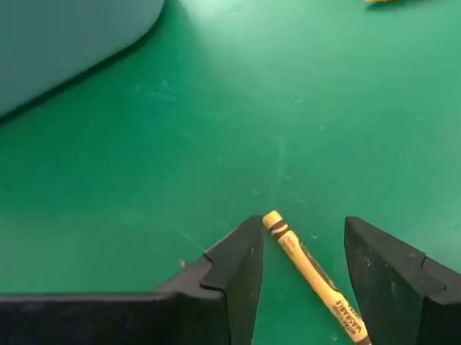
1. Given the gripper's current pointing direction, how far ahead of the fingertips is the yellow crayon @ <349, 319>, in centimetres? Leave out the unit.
0.8
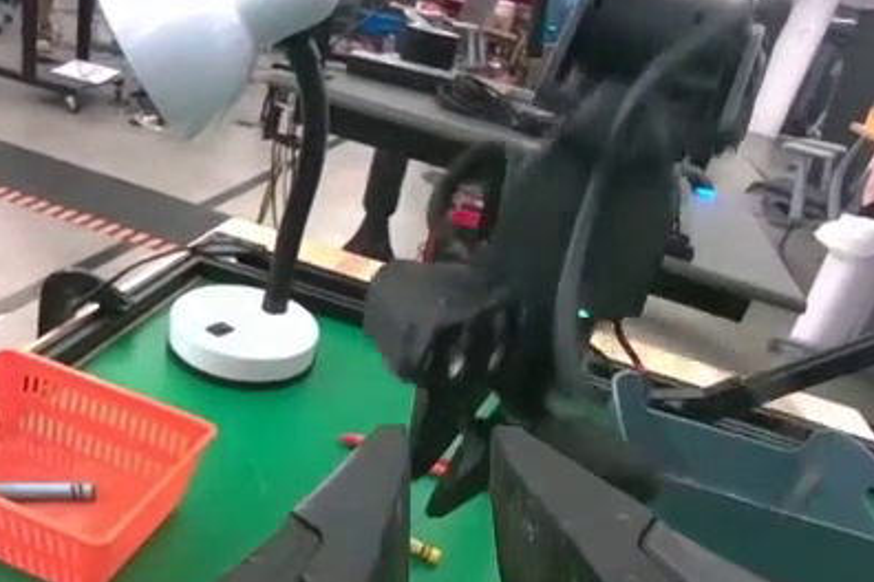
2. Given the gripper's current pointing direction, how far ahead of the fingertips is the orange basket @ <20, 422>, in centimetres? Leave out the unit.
31.2
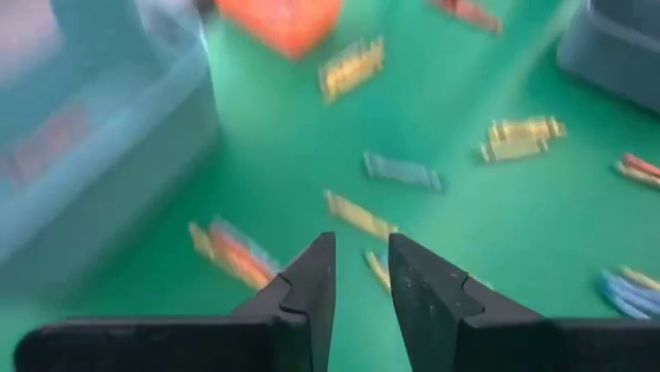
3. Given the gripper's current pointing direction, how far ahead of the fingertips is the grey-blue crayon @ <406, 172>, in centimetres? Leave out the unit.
24.2
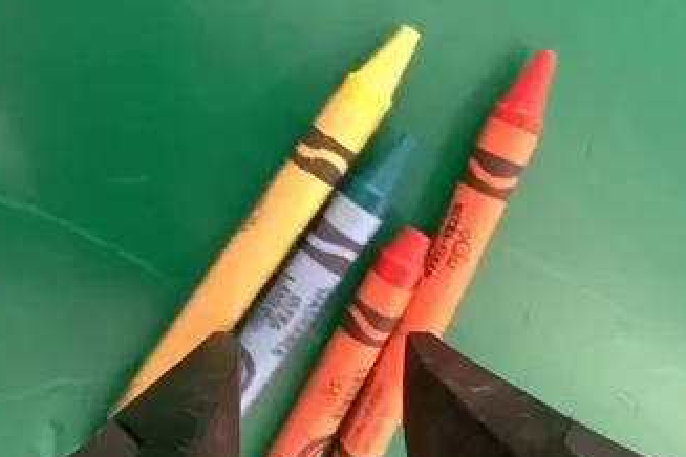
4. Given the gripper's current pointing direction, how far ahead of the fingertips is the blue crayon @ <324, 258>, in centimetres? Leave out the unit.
1.3
